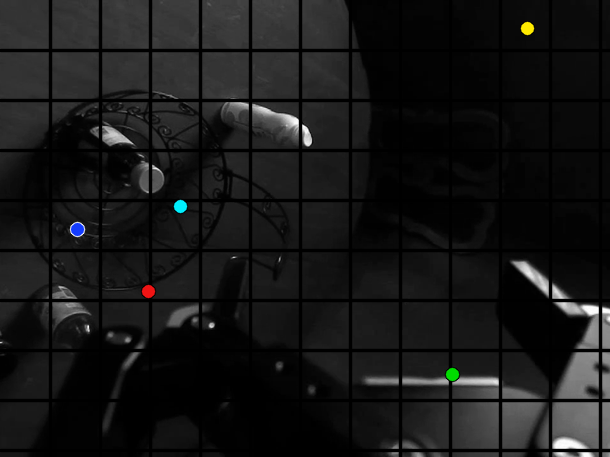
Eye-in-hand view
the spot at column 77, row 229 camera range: 0.729 meters
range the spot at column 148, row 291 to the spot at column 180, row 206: 0.174 meters
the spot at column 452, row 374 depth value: 1.279 meters
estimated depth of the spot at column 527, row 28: 1.197 meters
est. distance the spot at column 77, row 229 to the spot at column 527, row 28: 1.147 meters
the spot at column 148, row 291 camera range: 0.870 meters
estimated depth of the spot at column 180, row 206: 0.850 meters
